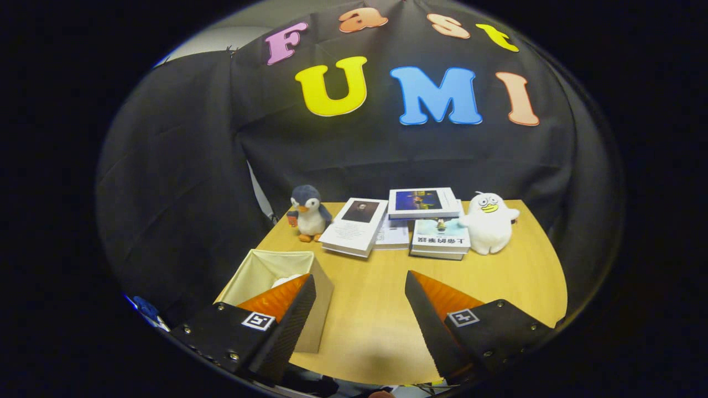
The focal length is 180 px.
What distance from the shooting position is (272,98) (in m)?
0.668

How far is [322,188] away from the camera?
954mm

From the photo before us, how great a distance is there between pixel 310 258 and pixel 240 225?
0.820m

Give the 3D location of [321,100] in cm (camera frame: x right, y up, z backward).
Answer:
(-16.7, 52.7, -65.4)

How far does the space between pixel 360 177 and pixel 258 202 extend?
0.736 meters

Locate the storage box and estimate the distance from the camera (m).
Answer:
[271, 271], 0.447 m

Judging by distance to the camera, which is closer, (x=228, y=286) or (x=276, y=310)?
(x=276, y=310)

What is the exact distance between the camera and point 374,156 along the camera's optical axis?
0.779 m

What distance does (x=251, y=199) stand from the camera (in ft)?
3.289

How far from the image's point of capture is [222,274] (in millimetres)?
751

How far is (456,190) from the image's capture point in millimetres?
773

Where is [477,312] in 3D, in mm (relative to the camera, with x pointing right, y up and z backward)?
(63, -65, -65)

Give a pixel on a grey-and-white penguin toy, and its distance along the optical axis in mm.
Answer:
[307, 213], 617 mm

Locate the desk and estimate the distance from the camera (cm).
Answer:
(381, 309), 38.7 cm

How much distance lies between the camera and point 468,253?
47.2 centimetres

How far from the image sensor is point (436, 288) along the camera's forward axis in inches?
4.16

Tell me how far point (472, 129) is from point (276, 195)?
114.6 cm

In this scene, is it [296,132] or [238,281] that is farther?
[296,132]

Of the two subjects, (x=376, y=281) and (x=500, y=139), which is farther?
(x=500, y=139)

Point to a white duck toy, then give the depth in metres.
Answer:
(489, 221), 0.412 metres

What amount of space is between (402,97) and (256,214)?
3.634 feet
